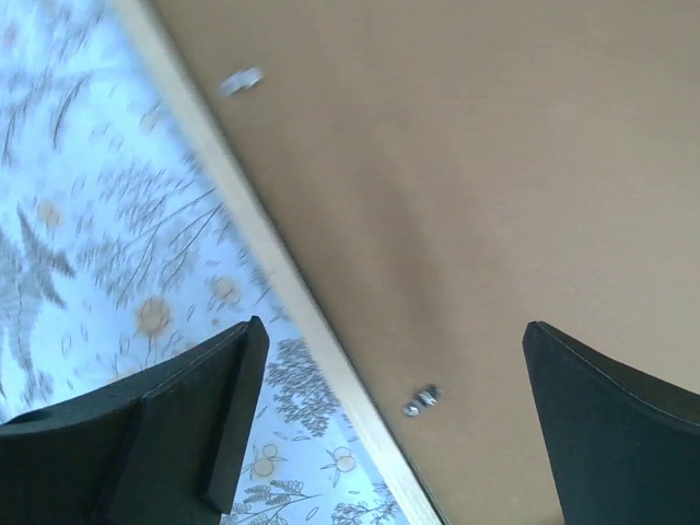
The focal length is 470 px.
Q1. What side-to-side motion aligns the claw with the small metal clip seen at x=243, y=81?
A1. 8.2 cm left

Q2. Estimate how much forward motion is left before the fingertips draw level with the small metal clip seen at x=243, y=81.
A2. 15.3 cm

